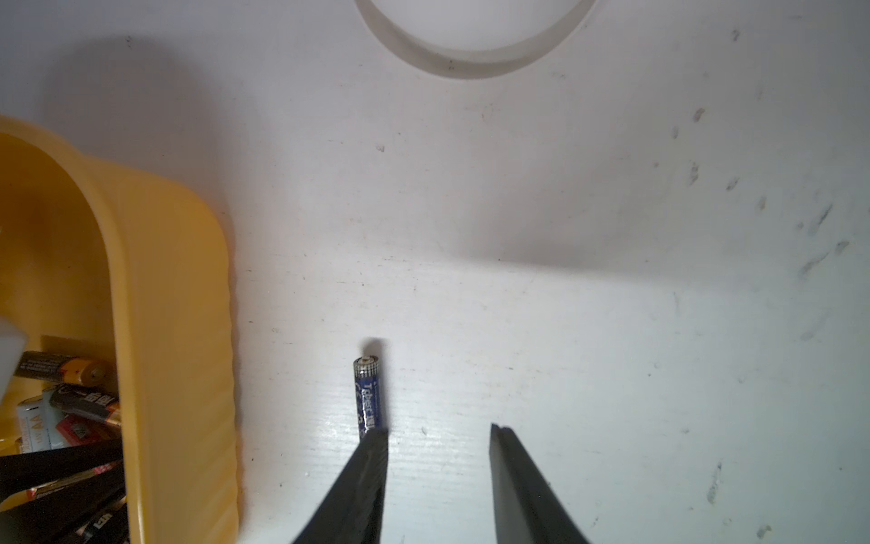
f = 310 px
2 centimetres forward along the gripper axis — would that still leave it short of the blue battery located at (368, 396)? Yes
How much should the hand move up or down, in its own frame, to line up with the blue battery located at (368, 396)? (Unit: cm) down: 3.6
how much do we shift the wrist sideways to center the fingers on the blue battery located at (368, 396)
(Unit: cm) left: 3.5
